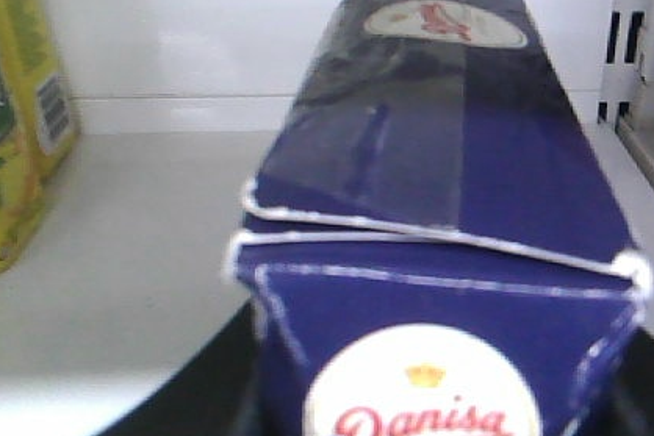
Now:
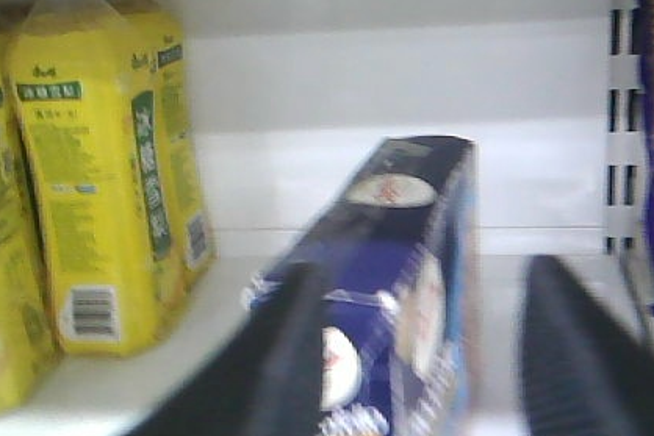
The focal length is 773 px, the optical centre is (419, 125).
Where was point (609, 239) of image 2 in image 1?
[601, 105]
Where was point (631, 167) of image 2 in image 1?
[638, 15]
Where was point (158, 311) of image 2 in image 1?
[1, 223]
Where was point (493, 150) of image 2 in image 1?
out of view
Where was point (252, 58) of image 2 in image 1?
out of view
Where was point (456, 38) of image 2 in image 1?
out of view
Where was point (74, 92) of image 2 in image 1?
out of view
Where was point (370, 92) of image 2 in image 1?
out of view
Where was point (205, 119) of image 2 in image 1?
out of view
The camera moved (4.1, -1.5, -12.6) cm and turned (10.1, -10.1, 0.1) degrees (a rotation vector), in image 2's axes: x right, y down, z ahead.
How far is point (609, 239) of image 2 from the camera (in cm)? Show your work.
In image 1: (601, 105)
Lens distortion: small
Without the rotation = (601, 105) rotated by (-10.1, 10.1, -0.1) degrees = (756, 245)
Parallax in x = 756 - 609 = 147 px
Pixels from centre = 756 - 419 = 337 px
Depth = (focal length * move right - pixels from centre * move ahead) / parallax = (773 * 4.1 - 337 * (-12.6)) / 147 = (3169.3 - (-4246.2)) / 147 = 7415.5 / 147 = 50.4 cm
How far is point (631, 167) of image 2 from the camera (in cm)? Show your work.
In image 1: (638, 15)
Lens distortion: small
Without the rotation = (638, 15) rotated by (-10.1, 10.1, -0.1) degrees = (792, 149)
Parallax in x = 792 - 631 = 161 px
Pixels from centre = 792 - 419 = 373 px
Depth = (focal length * move right - pixels from centre * move ahead) / parallax = (773 * 4.1 - 373 * (-12.6)) / 161 = (3169.3 - (-4699.8)) / 161 = 7869.1 / 161 = 48.9 cm
